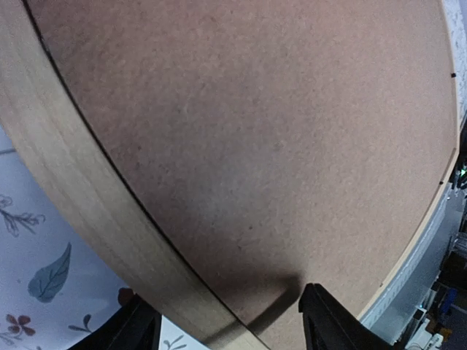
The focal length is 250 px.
Question: How far laterally do the gripper fingers have to travel to be aligned with the brown backing board at (281, 133)?
Answer: right by 1.8 centimetres

Question: Up or down from the gripper's aim in the wrist cam: how far to the brown backing board at (281, 133)?
Answer: up by 6.1 centimetres

Question: What depth does the camera see the brown backing board at (281, 133) at?
Answer: 9.0 centimetres

